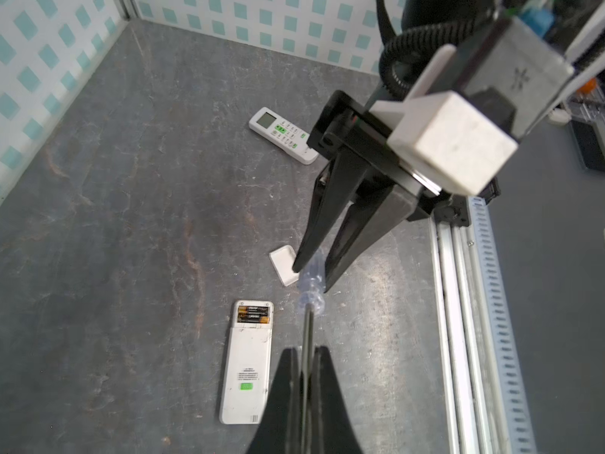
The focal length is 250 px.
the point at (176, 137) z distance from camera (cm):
47.7
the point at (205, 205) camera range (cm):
43.4
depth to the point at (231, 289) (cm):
39.0
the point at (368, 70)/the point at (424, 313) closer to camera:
point at (424, 313)
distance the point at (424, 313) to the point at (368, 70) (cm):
54.7
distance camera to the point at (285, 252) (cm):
42.1
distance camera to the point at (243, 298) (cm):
38.8
